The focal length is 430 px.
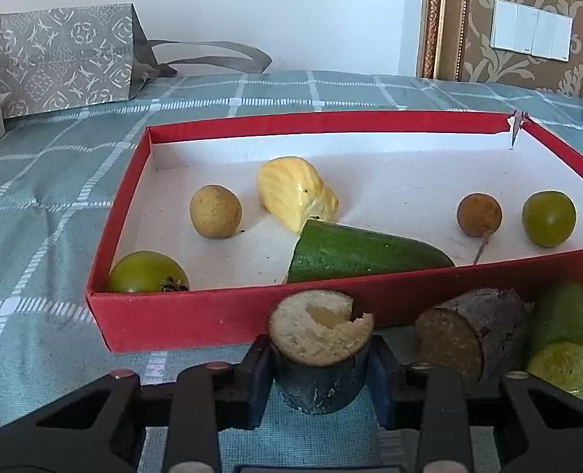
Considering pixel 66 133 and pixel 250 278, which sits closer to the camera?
pixel 250 278

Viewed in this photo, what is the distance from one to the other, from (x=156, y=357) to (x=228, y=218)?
8.5cm

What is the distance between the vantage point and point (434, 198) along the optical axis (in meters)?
0.282

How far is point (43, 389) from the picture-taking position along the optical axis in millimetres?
150

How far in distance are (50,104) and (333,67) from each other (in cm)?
50.9

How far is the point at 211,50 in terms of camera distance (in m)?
0.565

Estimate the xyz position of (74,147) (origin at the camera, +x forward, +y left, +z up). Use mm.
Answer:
(369, 206, 85)

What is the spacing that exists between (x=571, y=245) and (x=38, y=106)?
54.0 cm

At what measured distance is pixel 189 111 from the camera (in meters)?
0.439

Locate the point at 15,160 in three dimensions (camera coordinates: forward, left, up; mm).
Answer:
(354, 268, 74)

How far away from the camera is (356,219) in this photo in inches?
10.16

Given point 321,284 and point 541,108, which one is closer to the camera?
point 321,284

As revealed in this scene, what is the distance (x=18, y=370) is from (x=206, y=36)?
696 millimetres

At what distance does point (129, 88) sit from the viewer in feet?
1.485

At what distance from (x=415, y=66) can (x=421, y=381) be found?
69.3 centimetres

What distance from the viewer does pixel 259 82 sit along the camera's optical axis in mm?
540

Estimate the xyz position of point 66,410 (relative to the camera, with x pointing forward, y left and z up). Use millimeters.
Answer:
(79, 49, -37)

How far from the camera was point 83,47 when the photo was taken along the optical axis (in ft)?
1.430

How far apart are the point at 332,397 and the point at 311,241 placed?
68mm

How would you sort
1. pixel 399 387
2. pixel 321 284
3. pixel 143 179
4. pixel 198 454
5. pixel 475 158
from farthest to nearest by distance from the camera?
1. pixel 475 158
2. pixel 143 179
3. pixel 321 284
4. pixel 399 387
5. pixel 198 454

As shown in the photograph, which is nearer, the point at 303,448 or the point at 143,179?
the point at 303,448

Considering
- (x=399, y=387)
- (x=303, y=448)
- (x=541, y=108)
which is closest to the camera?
(x=399, y=387)

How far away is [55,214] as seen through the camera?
0.875ft
